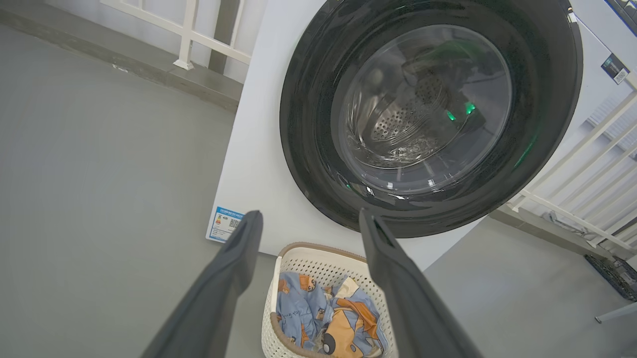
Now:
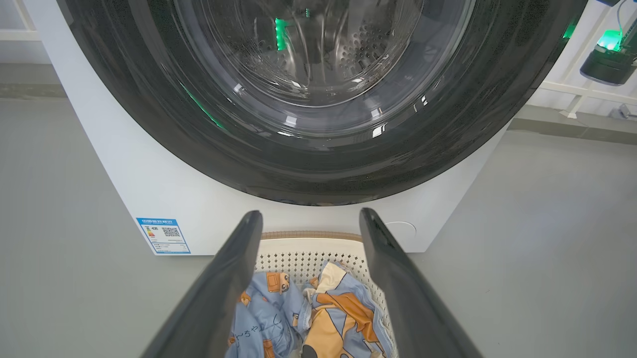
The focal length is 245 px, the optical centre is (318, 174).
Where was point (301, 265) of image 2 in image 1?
[324, 274]
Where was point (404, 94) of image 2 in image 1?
[437, 179]
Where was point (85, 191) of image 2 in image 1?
[132, 163]
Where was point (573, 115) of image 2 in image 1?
[516, 209]
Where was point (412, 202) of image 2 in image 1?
[413, 247]
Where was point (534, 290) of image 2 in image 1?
[472, 333]
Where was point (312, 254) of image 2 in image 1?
[336, 268]
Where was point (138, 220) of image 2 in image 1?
[218, 208]
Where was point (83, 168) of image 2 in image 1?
[128, 140]
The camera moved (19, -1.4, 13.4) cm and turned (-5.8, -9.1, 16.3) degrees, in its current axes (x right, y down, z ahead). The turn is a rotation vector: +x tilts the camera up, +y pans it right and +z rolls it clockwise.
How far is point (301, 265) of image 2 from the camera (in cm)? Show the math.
Same point in image 1: (324, 274)
Lens distortion: small
With the camera's turn undone = (324, 274) rotated by (5.8, 9.1, -16.3) degrees = (386, 237)
Disparity in x = 386 - 301 = 85 px
Pixels from centre = 386 - 318 = 68 px
Depth = (focal length * move right - pixels from centre * move ahead) / disparity = (245 * 19 - 68 * 13.4) / 85 = (4655 - 911.2) / 85 = 3743.8 / 85 = 44.0 cm
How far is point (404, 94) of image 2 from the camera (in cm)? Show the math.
Same point in image 1: (437, 179)
Lens distortion: small
With the camera's turn undone = (437, 179) rotated by (5.8, 9.1, -16.3) degrees = (483, 110)
Disparity in x = 483 - 404 = 79 px
Pixels from centre = 483 - 318 = 165 px
Depth = (focal length * move right - pixels from centre * move ahead) / disparity = (245 * 19 - 165 * 13.4) / 79 = (4655 - 2211) / 79 = 2444 / 79 = 30.9 cm
